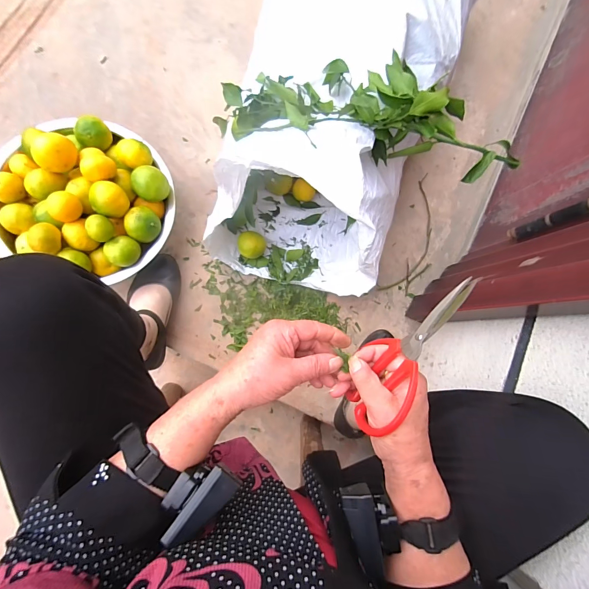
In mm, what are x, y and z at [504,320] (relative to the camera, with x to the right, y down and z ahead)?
(350, 45, 539)

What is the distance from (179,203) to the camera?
0.74m

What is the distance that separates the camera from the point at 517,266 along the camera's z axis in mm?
522

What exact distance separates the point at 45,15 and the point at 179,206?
0.57 metres

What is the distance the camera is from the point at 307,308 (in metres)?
0.73

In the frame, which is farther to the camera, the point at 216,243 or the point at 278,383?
the point at 216,243

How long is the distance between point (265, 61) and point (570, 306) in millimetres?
671

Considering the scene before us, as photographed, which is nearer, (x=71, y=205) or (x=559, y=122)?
(x=71, y=205)

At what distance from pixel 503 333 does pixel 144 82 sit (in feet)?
3.04

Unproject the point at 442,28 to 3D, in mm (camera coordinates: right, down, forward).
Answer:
(256, -462, 574)

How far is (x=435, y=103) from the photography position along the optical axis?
463mm

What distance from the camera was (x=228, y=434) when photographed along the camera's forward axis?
2.524 ft

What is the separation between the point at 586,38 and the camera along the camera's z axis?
0.73 m

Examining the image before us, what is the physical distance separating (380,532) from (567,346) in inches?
13.51

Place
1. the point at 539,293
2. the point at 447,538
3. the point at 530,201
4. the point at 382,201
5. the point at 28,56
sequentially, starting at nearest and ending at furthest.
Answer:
the point at 447,538
the point at 539,293
the point at 382,201
the point at 530,201
the point at 28,56

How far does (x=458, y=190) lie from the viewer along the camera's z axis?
83.5 cm

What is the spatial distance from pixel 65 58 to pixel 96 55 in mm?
70

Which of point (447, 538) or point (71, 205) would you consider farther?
point (71, 205)

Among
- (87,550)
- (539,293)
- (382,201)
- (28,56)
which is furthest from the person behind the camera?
(28,56)

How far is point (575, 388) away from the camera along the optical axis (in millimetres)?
391

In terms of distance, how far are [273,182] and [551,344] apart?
1.902 ft

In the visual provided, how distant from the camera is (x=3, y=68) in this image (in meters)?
0.74

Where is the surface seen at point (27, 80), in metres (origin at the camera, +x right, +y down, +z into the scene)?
(-0.608, -0.487, 0.737)
